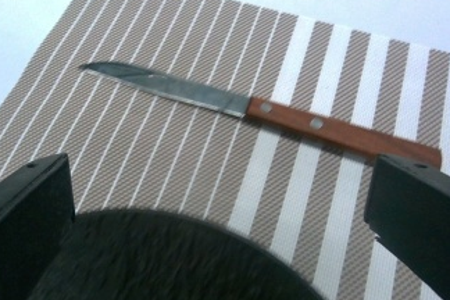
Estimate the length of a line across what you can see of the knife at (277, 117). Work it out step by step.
Actual size ≈ 19.8 cm
Opposite edges: (90, 63), (439, 165)
Apparent size = √((439 − 90)² + (165 − 63)²) = 364 px
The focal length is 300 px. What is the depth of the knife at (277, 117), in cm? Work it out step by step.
Depth = focal length × actual size / apparent size = 300 × 19.8 / 364 = 16.3 cm
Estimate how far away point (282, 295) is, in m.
0.12
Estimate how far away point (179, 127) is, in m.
0.17
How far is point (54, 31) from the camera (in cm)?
20.1
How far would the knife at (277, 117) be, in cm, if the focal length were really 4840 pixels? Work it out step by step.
Depth = focal length × actual size / apparent size = 4840 × 19.8 / 364 = 263.3 cm
